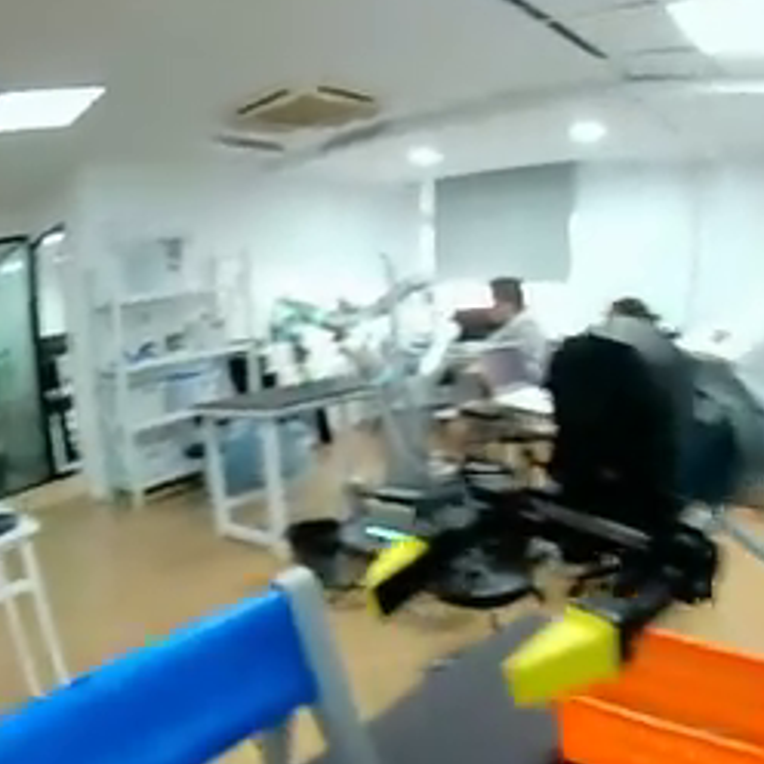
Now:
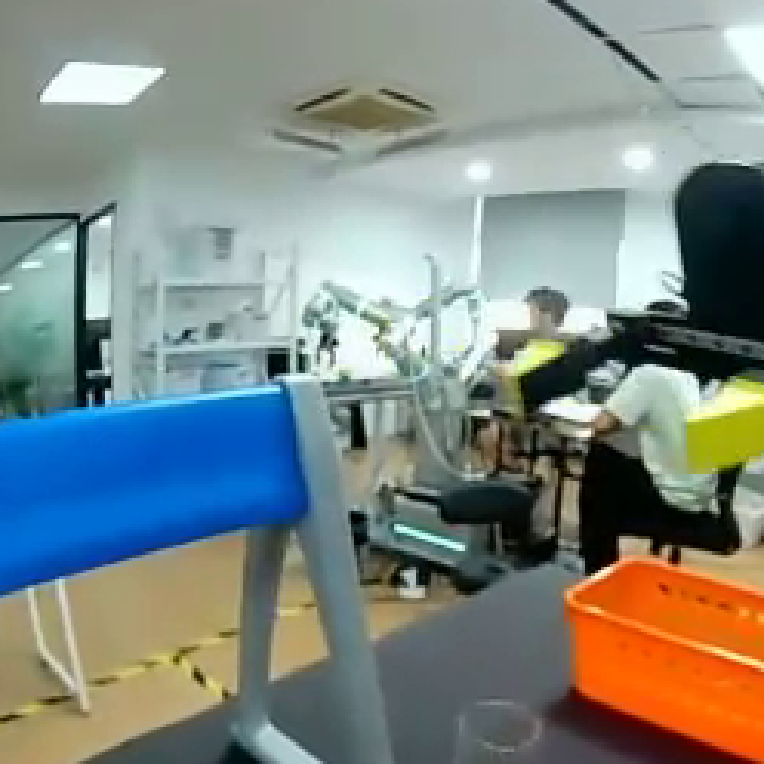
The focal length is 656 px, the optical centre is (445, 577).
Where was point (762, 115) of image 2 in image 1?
[711, 84]
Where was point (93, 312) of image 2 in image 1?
[48, 329]
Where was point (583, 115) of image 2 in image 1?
[529, 95]
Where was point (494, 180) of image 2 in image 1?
[442, 163]
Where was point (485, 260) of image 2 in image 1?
[438, 241]
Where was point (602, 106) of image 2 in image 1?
[548, 85]
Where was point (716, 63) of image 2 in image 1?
[663, 36]
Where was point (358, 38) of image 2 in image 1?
[294, 40]
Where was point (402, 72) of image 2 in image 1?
[342, 69]
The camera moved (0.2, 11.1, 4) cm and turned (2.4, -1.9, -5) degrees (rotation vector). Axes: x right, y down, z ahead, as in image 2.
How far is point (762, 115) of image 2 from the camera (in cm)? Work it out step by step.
In image 1: (711, 84)
Lens distortion: too large to triangulate
Depth by eye ~ 269.6 cm
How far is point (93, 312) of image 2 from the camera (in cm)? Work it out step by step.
In image 1: (48, 329)
Lens distortion: too large to triangulate
Depth by eye ~ 491.1 cm
